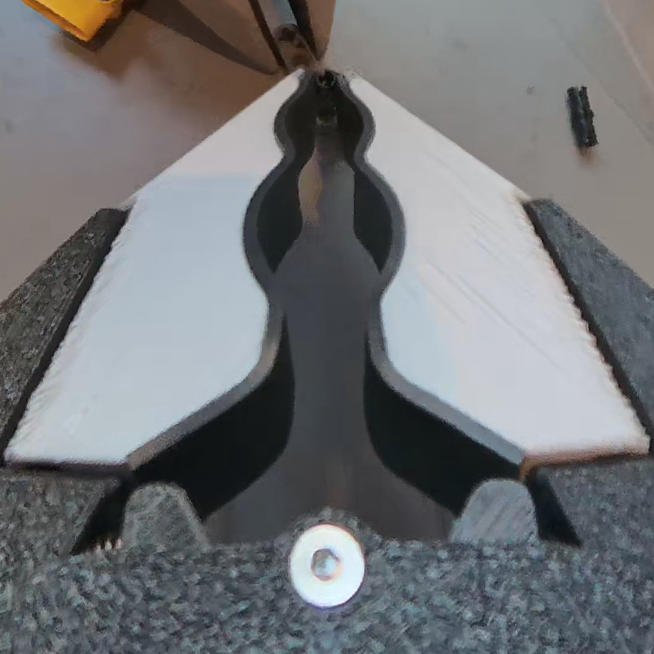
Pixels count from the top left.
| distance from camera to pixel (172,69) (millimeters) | 165 |
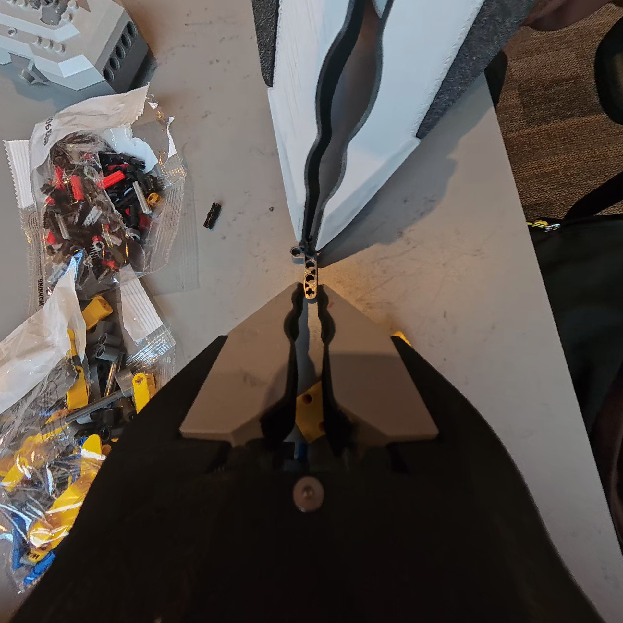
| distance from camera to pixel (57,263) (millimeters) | 159 |
